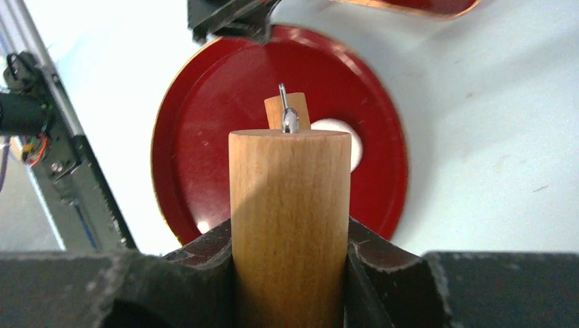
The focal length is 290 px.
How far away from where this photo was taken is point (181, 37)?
36.6 centimetres

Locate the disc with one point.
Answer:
(336,126)

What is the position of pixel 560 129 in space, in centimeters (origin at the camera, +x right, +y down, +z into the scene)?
(23.2, -3.1, 25.2)

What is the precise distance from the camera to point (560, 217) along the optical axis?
257 millimetres

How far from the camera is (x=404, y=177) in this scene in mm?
282

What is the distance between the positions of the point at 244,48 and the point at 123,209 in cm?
28.7

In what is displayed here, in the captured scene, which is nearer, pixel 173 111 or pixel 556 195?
pixel 556 195

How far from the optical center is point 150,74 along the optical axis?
1.268 ft

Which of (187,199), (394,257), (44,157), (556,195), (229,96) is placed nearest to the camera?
(394,257)

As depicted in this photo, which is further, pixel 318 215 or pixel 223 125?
pixel 223 125

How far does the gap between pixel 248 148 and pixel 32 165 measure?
561 mm

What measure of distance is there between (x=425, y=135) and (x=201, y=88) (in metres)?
0.261

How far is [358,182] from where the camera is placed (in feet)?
1.013

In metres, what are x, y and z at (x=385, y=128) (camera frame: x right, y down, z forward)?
(0.094, -0.037, 0.295)

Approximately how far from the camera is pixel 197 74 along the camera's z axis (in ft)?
1.152

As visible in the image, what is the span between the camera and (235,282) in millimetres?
69

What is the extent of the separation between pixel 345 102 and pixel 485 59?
0.131 m

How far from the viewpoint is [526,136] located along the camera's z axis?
260 millimetres
